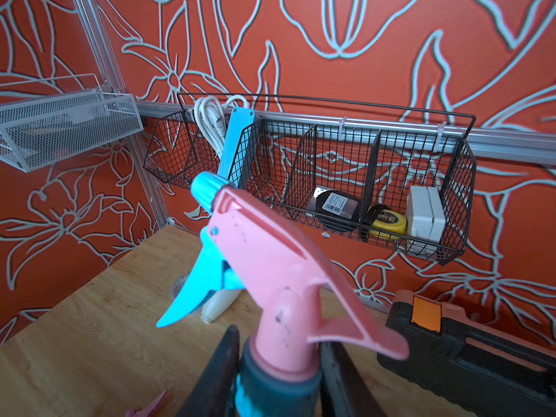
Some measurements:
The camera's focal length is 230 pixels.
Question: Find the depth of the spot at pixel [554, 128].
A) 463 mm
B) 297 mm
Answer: B

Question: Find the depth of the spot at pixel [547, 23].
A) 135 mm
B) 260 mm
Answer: B

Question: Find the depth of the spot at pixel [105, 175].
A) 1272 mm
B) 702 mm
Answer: B

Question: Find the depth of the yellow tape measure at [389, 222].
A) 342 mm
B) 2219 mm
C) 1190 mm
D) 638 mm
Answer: A

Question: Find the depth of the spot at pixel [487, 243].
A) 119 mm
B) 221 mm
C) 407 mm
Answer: C

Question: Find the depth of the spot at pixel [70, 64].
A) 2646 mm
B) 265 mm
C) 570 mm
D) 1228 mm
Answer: C

